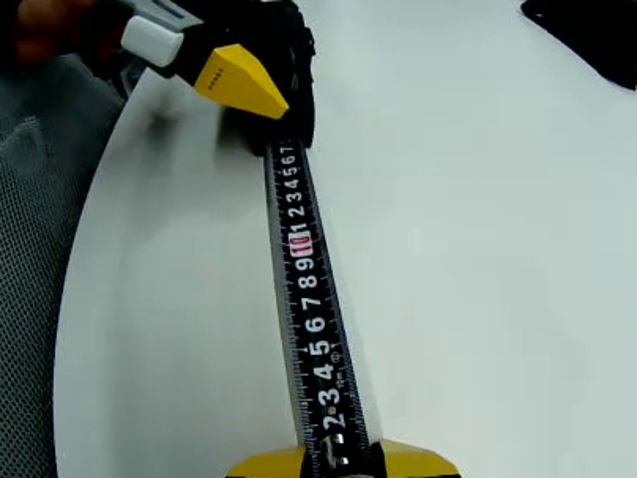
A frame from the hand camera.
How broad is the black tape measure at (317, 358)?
2.4 cm
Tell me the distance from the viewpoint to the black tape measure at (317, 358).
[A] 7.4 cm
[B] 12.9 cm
B
